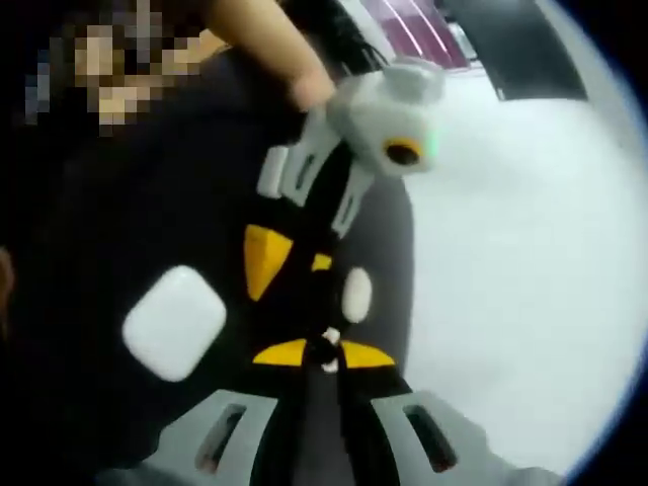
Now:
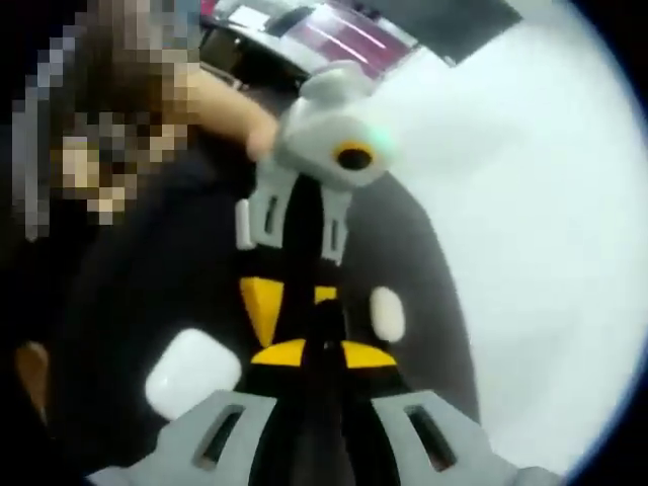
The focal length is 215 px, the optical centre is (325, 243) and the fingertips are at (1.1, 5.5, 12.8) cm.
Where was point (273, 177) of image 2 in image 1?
[319, 136]
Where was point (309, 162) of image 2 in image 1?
[361, 139]
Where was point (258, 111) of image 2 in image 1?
[313, 59]
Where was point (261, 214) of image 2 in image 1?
[296, 168]
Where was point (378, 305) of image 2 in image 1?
[354, 286]
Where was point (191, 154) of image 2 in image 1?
[225, 75]
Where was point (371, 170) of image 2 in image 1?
[409, 169]
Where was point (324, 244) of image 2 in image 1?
[337, 215]
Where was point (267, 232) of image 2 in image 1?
[296, 187]
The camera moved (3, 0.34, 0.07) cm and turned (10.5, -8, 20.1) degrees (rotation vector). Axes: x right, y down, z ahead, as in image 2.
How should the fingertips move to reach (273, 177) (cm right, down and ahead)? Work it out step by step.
In image 1: (319, 136)
Lens distortion: small
With the camera's turn undone = (319, 136) rotated by (-10.5, 8, -20.1) degrees = (321, 184)
Parallax in x = 321 - 273 = 48 px
Pixels from centre = 321 - 325 = -4 px
Depth = (focal length * move right - pixels from centre * move ahead) / parallax = (215 * 3 - (-4) * 0.07) / 48 = (645 - (-0.28)) / 48 = 645.28 / 48 = 13.4 cm
Right of the camera ≈ -3.4 cm
Down from the camera ≈ -4.4 cm
From the fingertips = (right, down, depth) - fingertips = (-3.4, -4.4, 13.4) - (1.1, 5.5, 12.8) = (-4.5, -9.9, 0.6) cm
Between the fingers? no
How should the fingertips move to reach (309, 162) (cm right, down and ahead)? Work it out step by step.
In image 1: (361, 139)
Lens distortion: small
With the camera's turn undone = (361, 139) rotated by (-10.5, 8, -20.1) degrees = (359, 171)
Parallax in x = 359 - 309 = 50 px
Pixels from centre = 359 - 325 = 34 px
Depth = (focal length * move right - pixels from centre * move ahead) / parallax = (215 * 3 - 34 * 0.07) / 50 = (645 - 2.38) / 50 = 642.62 / 50 = 12.9 cm
Right of the camera ≈ -1.0 cm
Down from the camera ≈ -5.2 cm
From the fingertips = (right, down, depth) - fingertips = (-1.0, -5.2, 12.9) - (1.1, 5.5, 12.8) = (-2.1, -10.7, 0.1) cm
Between the fingers? no
